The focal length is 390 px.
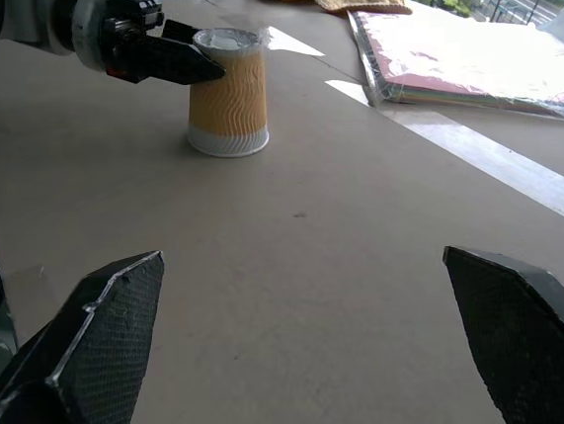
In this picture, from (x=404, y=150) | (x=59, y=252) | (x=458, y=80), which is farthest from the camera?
(x=458, y=80)

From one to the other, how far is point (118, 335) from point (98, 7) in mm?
278

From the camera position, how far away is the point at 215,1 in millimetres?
630

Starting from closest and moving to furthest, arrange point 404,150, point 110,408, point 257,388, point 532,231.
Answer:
1. point 110,408
2. point 257,388
3. point 532,231
4. point 404,150

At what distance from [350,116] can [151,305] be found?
33.2 cm

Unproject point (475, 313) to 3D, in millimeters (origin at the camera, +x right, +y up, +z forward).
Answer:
(43, -23, 88)

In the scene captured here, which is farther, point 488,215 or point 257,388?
point 488,215

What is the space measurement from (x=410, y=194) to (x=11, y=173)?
29.7cm

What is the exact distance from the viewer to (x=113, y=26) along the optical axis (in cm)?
27.0

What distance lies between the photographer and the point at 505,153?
0.35 metres

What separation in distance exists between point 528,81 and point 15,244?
20.87 inches

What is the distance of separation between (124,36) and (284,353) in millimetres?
239

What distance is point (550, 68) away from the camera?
0.49 m

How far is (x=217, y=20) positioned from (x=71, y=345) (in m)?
0.59

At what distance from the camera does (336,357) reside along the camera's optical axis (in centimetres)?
19.7

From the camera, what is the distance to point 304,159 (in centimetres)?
32.8

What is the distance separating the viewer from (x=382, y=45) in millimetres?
492

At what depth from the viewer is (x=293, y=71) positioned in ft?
1.49

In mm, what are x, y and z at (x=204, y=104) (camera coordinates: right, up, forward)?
(-60, 84, 304)

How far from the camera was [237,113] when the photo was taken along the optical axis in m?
0.31

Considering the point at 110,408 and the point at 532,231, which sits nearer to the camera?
the point at 110,408

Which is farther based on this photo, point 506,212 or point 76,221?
point 506,212

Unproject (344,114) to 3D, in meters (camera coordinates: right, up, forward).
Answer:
(0.061, 0.097, 0.390)
